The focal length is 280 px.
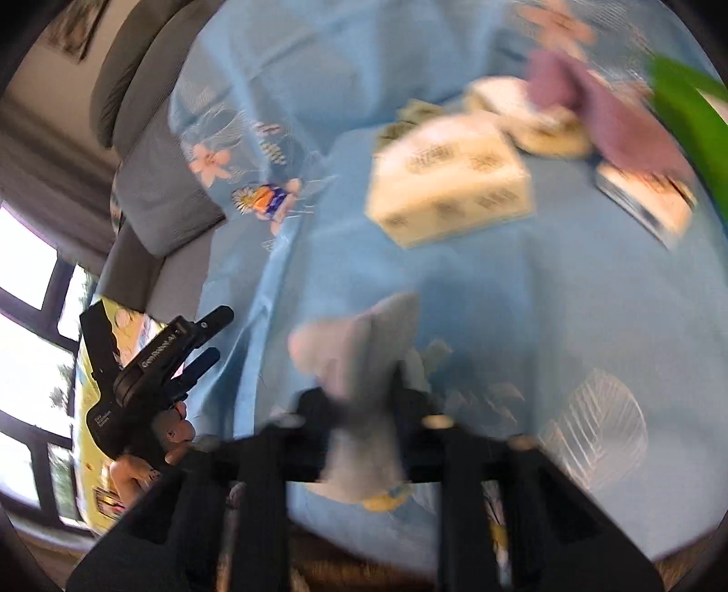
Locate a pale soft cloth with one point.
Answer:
(359,360)

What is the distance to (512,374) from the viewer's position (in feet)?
0.524

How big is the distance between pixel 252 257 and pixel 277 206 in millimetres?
94

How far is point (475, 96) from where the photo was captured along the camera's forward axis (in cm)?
22.2

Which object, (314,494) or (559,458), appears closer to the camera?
(559,458)

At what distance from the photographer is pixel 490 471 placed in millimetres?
64

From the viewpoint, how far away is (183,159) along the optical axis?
43.5cm

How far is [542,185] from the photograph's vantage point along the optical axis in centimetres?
19.1

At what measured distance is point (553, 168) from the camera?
190 millimetres

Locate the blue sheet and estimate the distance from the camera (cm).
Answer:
(500, 296), 18.4 cm

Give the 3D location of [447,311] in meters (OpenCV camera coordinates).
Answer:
(0.061, 0.010, 0.205)

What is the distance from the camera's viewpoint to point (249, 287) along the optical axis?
0.403 metres

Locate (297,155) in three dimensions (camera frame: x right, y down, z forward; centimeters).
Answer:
(-11.6, -24.4, 42.4)

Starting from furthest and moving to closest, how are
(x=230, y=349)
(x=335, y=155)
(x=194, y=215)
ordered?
(x=194, y=215), (x=335, y=155), (x=230, y=349)

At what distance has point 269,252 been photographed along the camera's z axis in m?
0.433

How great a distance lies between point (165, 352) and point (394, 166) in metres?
0.238

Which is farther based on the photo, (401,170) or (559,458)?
(401,170)

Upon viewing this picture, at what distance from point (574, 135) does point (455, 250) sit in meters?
0.166

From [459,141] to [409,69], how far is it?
0.187m
